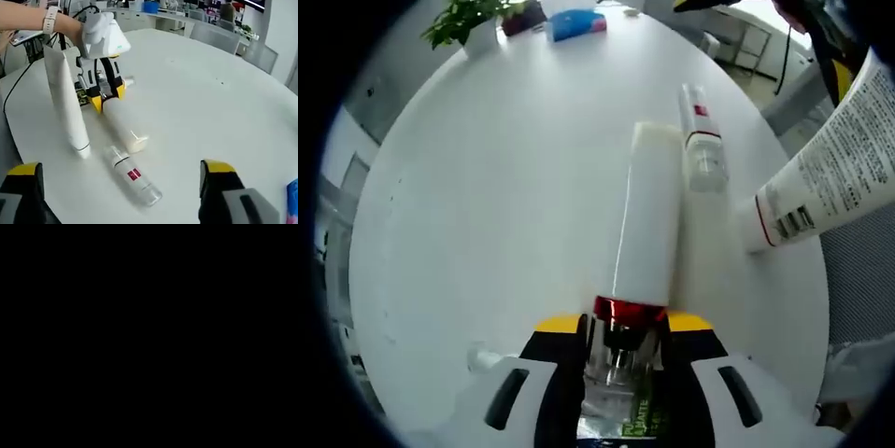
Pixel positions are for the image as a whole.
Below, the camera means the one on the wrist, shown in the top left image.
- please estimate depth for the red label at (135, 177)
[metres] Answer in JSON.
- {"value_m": 0.186}
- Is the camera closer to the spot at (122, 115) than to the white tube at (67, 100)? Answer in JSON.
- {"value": false}
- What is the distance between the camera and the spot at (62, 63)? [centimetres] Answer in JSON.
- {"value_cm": 10.5}
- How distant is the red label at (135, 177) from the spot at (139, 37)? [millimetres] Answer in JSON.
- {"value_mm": 826}
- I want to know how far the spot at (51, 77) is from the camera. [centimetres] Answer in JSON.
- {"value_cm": 12.8}
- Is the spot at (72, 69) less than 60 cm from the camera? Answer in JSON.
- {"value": true}
